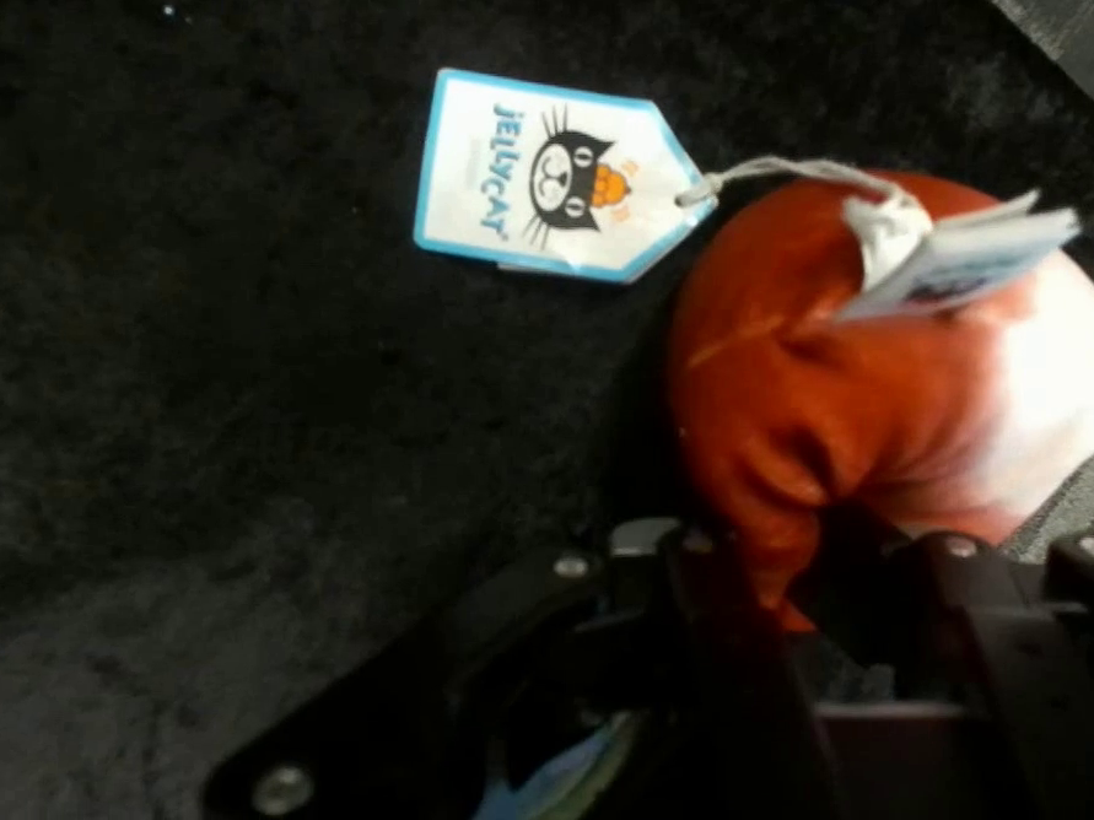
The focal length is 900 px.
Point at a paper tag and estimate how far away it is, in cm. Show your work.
Location: (555, 165)
Edges: (424, 159), (714, 206)
Span in the image = √((714 − 424)² + (206 − 159)²) = 294 px
True span ≈ 5.9 cm
Depth = focal length × true span / span in the image = 900 × 5.9 / 294 = 18.1 cm
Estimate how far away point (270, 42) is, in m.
0.16
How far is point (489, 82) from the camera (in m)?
0.17
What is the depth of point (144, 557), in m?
0.16
